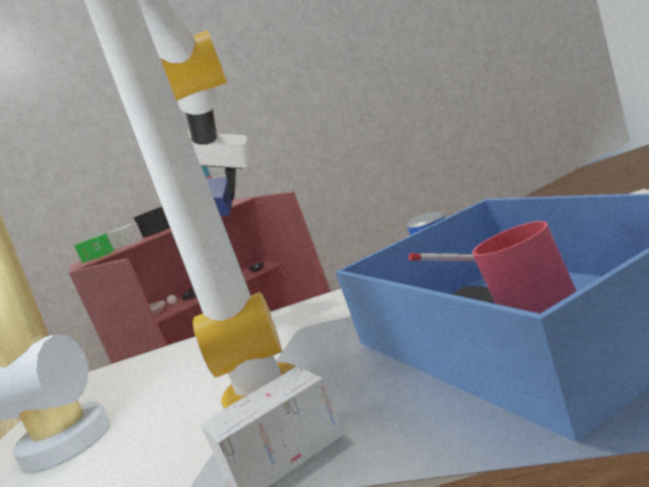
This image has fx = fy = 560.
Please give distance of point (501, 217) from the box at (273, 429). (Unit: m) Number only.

0.528

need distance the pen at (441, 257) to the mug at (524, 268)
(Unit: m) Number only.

0.117

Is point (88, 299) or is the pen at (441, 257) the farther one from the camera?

point (88, 299)

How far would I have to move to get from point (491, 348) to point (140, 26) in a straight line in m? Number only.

0.580

